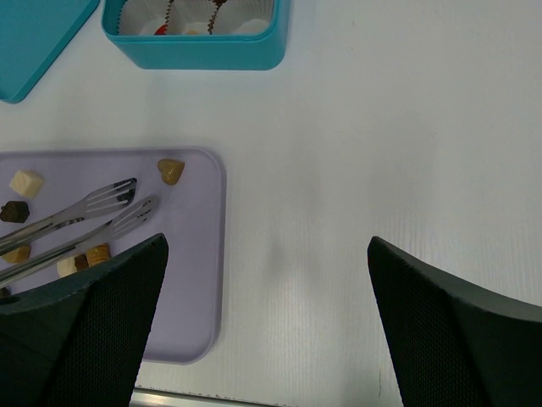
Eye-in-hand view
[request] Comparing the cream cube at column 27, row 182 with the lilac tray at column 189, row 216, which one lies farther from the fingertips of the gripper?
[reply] The cream cube.
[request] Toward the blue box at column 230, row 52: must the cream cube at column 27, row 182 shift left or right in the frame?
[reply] Right.
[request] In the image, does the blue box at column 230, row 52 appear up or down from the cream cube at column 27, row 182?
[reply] Up.
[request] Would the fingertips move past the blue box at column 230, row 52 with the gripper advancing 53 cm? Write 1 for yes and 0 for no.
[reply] 1
